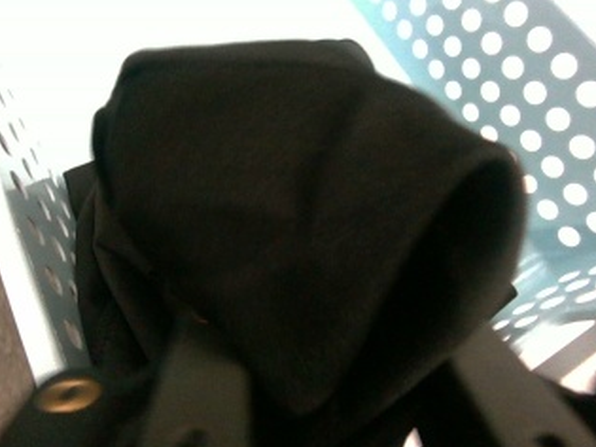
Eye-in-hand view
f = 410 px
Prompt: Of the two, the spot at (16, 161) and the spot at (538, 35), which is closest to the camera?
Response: the spot at (16, 161)

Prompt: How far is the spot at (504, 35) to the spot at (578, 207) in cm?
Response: 8.3 cm

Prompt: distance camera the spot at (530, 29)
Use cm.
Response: 17.6 cm

